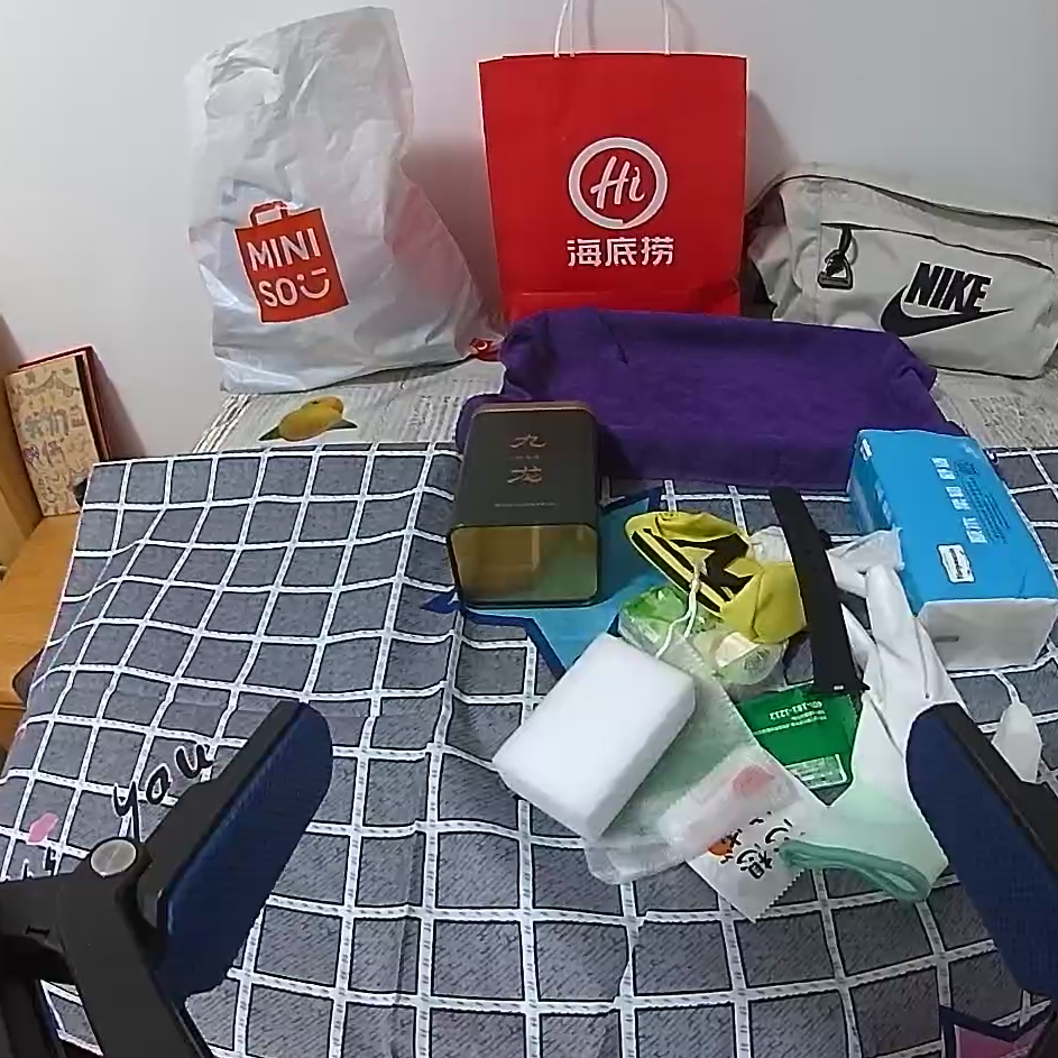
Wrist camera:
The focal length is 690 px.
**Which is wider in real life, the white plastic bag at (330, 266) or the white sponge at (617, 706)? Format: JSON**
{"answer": "white plastic bag"}

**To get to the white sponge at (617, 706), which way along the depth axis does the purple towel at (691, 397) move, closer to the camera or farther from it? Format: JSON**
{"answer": "closer"}

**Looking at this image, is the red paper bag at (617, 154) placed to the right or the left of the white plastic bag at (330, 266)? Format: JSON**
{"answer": "right"}

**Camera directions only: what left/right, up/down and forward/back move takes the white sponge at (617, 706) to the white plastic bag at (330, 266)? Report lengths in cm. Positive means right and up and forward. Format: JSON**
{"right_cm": -23.1, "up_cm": 27.8, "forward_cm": 20.8}

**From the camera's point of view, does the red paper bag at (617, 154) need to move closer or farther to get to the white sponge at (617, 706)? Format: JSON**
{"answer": "closer"}

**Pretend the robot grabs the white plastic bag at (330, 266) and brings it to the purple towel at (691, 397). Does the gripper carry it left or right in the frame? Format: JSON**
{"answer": "right"}

